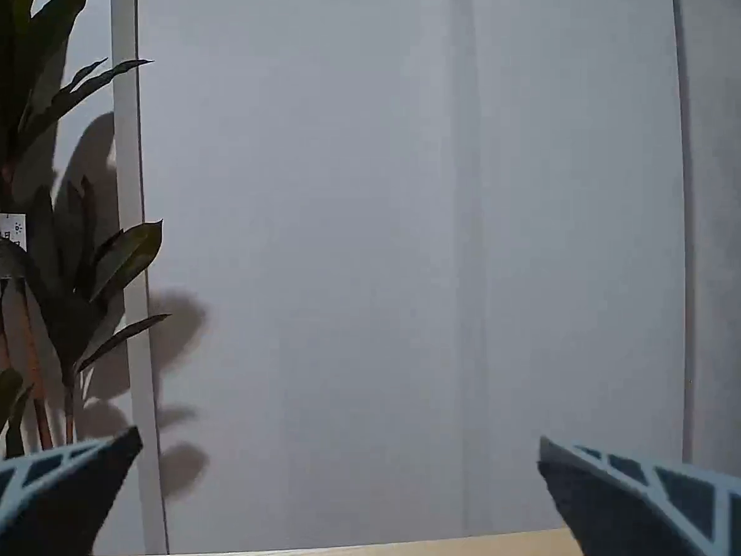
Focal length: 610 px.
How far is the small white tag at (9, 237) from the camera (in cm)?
117.2
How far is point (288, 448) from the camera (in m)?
1.553
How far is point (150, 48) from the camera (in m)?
1.477
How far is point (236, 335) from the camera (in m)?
1.530
